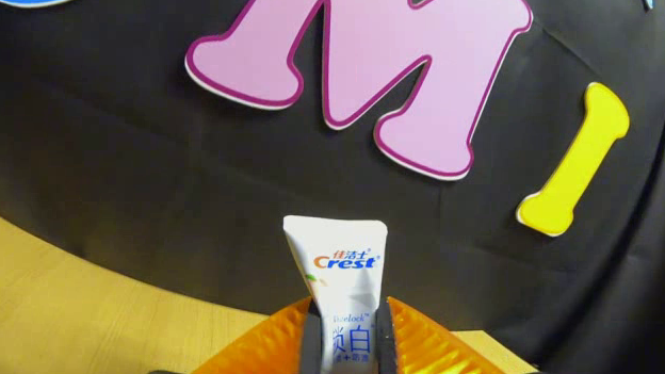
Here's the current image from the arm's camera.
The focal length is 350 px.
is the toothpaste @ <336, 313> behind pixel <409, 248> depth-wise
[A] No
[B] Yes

[A] No

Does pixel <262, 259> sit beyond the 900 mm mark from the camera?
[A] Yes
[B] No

[B] No

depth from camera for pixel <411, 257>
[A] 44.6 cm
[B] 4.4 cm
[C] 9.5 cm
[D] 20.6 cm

[A] 44.6 cm

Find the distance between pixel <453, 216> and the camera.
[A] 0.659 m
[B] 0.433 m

[B] 0.433 m

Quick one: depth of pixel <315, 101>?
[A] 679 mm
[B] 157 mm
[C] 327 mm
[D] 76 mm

[C] 327 mm

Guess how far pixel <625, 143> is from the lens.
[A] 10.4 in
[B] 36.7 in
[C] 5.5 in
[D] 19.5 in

[D] 19.5 in

